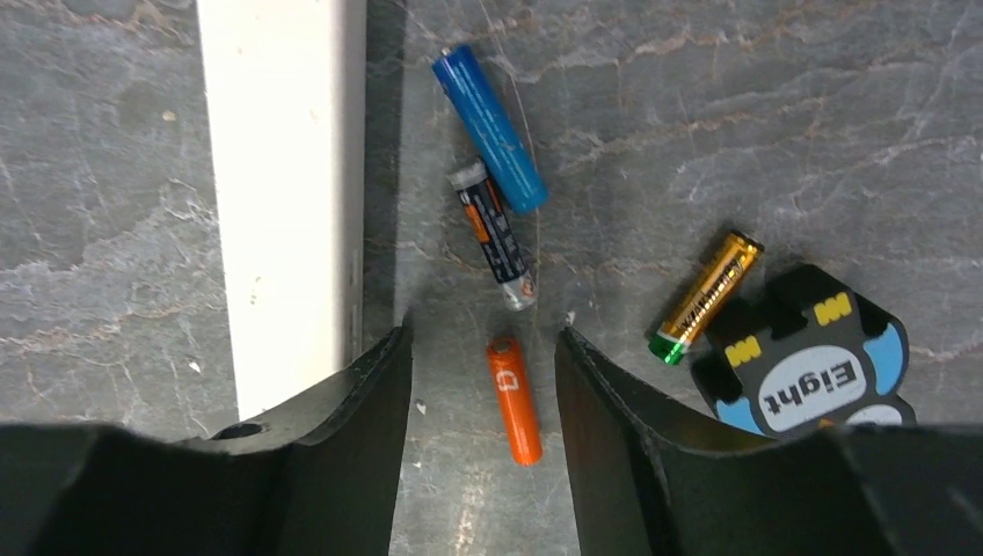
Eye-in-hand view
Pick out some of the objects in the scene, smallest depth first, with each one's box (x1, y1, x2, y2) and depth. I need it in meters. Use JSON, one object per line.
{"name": "white rectangular box", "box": [197, 0, 366, 419], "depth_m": 0.101}
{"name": "blue battery", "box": [432, 44, 548, 213], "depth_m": 0.115}
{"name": "black battery", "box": [447, 160, 536, 310], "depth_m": 0.127}
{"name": "gold battery", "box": [649, 231, 764, 365], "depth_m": 0.136}
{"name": "orange battery", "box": [487, 337, 543, 466], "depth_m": 0.150}

